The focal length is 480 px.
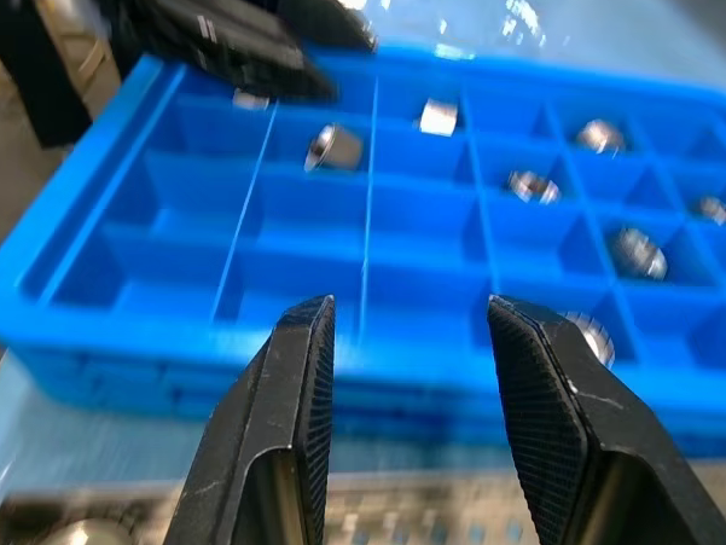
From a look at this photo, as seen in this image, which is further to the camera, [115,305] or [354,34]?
[354,34]

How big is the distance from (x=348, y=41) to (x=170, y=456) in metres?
0.223

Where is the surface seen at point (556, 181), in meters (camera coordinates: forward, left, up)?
(0.261, -0.106, 0.050)

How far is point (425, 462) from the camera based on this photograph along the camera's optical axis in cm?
18.0

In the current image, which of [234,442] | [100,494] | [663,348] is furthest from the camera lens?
[663,348]

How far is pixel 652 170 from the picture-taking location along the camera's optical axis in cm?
26.5

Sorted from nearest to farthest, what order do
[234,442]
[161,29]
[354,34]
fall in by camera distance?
1. [234,442]
2. [161,29]
3. [354,34]

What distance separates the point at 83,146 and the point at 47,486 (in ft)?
0.421

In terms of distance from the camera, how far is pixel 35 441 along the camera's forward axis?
171mm

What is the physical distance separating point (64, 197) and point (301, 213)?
0.328 feet

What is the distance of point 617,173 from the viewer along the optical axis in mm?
266

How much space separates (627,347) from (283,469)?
6.64 inches

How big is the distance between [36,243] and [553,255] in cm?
22.5

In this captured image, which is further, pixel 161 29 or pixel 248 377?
pixel 161 29

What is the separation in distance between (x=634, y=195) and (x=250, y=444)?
277 mm

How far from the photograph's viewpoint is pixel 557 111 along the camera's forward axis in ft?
0.952

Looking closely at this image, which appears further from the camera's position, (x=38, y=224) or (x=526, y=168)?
(x=526, y=168)

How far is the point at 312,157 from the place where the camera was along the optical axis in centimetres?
24.3

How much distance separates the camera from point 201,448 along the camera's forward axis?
0.063 meters

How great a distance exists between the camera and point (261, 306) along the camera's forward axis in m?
0.205

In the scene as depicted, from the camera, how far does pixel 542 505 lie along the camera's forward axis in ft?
0.237

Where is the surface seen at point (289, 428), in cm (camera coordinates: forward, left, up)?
(6.1, 1.0, -2.0)

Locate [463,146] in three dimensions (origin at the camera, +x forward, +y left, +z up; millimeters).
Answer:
(257, -54, 68)
